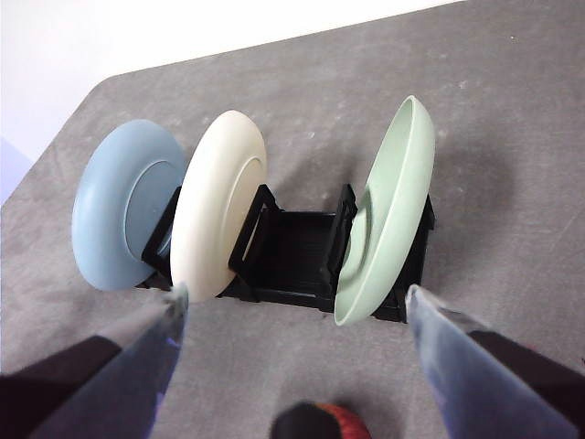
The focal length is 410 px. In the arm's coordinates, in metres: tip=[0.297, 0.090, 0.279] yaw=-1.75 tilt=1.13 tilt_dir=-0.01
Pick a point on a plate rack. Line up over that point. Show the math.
Plate rack: at (302, 255)
Spot straight below the gripper: below the picture
Offset right in the picture ≈ -0.085 m
Offset up in the picture ≈ 0.212 m
Picture right, in the arm's axes = (cos(yaw), sin(yaw)) = (cos(-1.75), sin(-1.75)) = (-0.178, -0.984)
Picture up, in the arm's axes = (-sin(yaw), cos(yaw)) = (0.984, -0.178)
Move = offset right * picture right + offset up * picture up = -0.085 * (-0.178, -0.984) + 0.212 * (0.984, -0.178) = (0.224, 0.046) m
Goal = tip + move = (0.297, 0.090) + (0.224, 0.046) = (0.521, 0.136) m
Length of the move = sqrt(0.224^2 + 0.046^2) = 0.229 m
Lined up to begin with (within 0.02 m)? 0.229 >= 0.02, so no
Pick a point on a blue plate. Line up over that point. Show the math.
Blue plate: at (114, 207)
Spot straight below the gripper: below the picture
Offset right in the picture ≈ -0.239 m
Offset up in the picture ≈ 0.216 m
Picture right, in the arm's axes = (cos(yaw), sin(yaw)) = (cos(-1.75), sin(-1.75)) = (-0.178, -0.984)
Picture up, in the arm's axes = (-sin(yaw), cos(yaw)) = (0.984, -0.178)
Move = offset right * picture right + offset up * picture up = -0.239 * (-0.178, -0.984) + 0.216 * (0.984, -0.178) = (0.255, 0.197) m
Goal = tip + move = (0.297, 0.090) + (0.255, 0.197) = (0.552, 0.287) m
Length of the move = sqrt(0.255^2 + 0.197^2) = 0.322 m
Lined up to begin with (within 0.02 m)? 0.322 >= 0.02, so no
